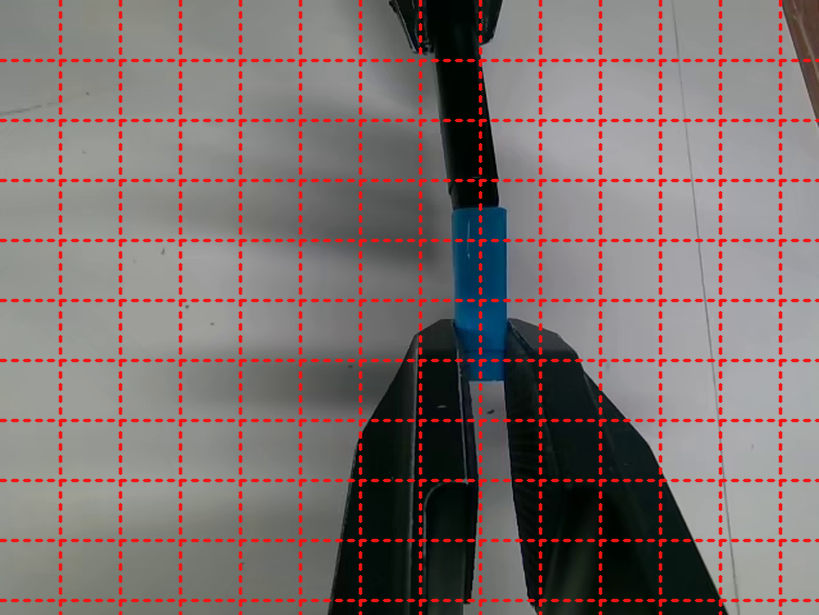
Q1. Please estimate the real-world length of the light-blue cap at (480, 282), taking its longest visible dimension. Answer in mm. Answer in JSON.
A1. {"answer_mm": 32}

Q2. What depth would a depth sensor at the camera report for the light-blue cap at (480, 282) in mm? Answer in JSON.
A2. {"answer_mm": 94}

